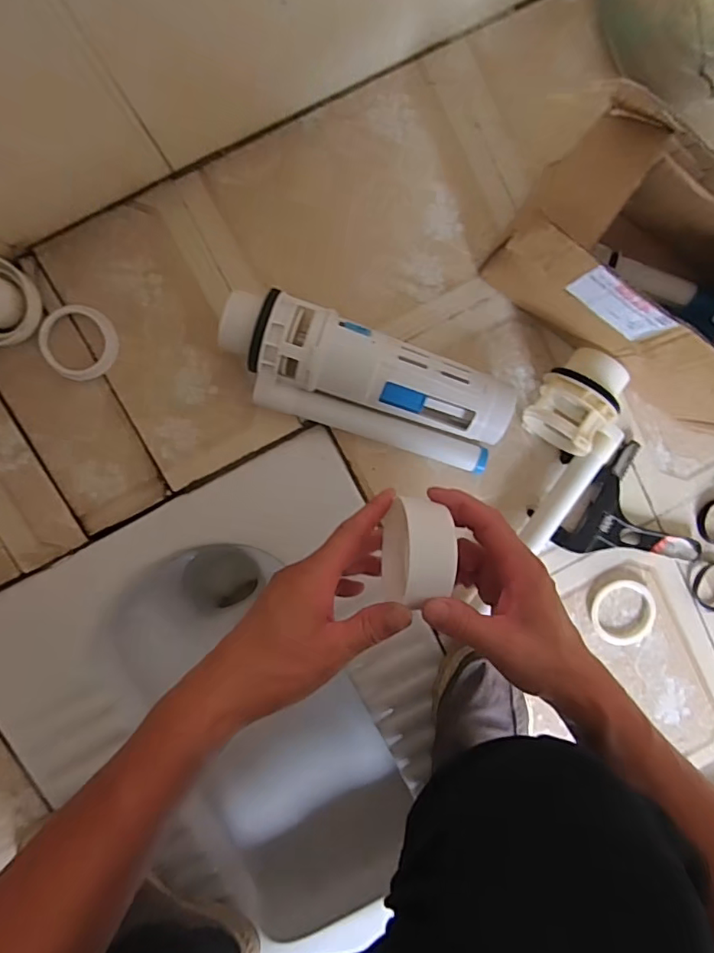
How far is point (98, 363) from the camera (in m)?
0.531
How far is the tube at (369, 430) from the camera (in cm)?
55.7
